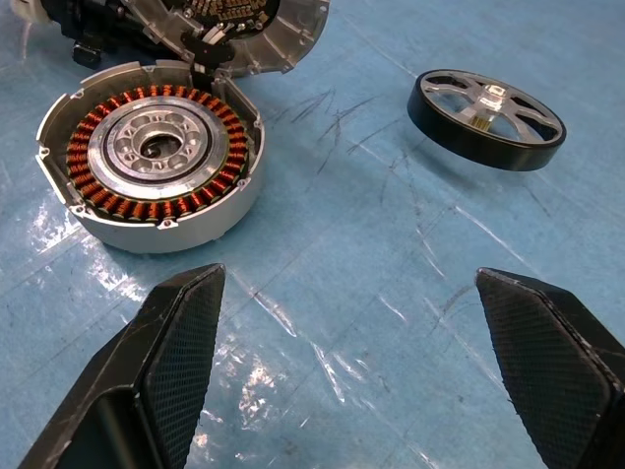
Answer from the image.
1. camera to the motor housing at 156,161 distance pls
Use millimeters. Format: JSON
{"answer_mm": 165}
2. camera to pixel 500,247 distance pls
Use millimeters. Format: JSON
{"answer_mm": 199}
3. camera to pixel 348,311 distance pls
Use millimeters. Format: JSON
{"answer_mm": 173}
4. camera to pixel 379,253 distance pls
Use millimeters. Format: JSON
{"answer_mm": 188}
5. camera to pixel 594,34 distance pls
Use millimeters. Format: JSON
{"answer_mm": 305}
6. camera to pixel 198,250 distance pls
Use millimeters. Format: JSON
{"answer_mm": 176}
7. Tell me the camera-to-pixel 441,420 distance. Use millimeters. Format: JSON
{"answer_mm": 156}
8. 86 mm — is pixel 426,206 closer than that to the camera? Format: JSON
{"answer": false}
